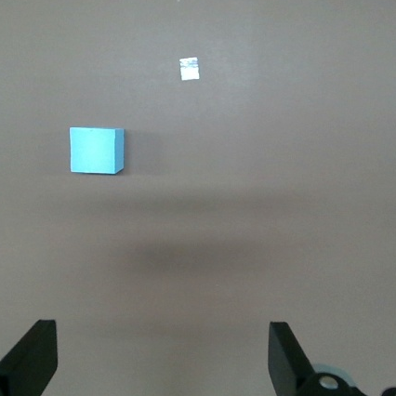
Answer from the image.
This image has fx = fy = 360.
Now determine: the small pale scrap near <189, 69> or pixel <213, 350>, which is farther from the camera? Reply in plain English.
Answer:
Measured from the camera, the farther of the small pale scrap near <189, 69> and pixel <213, 350> is pixel <213, 350>.
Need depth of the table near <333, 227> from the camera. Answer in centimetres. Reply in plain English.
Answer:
The z-distance from the camera to the table near <333, 227> is 56.5 cm.
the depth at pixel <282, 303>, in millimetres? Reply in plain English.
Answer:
Pixel <282, 303> has a depth from the camera of 593 mm.
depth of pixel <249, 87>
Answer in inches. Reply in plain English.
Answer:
Relative to the camera, pixel <249, 87> sits at a depth of 20.3 in.
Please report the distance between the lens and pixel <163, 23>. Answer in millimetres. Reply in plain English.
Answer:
The range from the camera to pixel <163, 23> is 497 mm.
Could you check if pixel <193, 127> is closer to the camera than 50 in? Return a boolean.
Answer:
True
